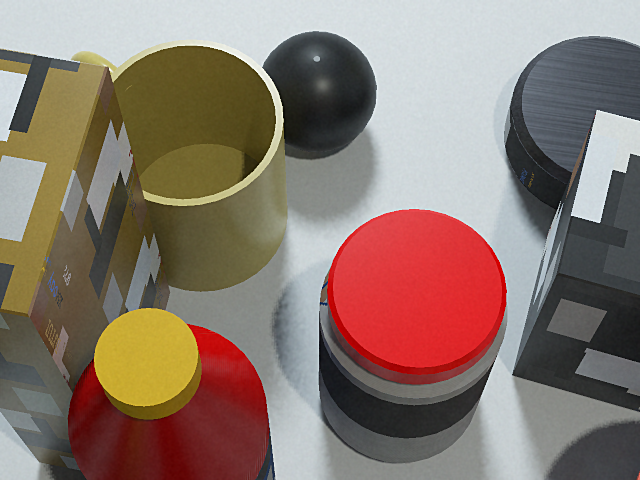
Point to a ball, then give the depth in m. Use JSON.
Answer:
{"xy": [322, 90], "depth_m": 0.563}

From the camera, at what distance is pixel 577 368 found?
531 mm

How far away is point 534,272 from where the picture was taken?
58.4 centimetres

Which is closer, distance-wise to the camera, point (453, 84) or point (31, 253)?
point (31, 253)

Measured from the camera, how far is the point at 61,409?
45.6cm

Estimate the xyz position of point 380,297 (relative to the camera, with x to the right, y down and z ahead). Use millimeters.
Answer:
(22, 21, 452)

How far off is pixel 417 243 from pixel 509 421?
5.15 inches

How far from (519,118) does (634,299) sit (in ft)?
0.483

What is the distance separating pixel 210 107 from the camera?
0.576 metres

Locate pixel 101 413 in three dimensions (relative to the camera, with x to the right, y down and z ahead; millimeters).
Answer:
(-68, 54, 387)

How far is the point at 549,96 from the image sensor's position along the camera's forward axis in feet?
1.913

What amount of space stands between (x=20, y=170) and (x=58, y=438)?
0.489 feet

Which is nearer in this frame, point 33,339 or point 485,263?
point 33,339

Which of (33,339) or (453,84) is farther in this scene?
(453,84)

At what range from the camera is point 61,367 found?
1.355 feet

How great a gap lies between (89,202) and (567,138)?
0.252 m

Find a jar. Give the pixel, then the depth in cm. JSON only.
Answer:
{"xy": [409, 333], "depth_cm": 44.6}

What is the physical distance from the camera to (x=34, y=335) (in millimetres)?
383

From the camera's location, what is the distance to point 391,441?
0.510m
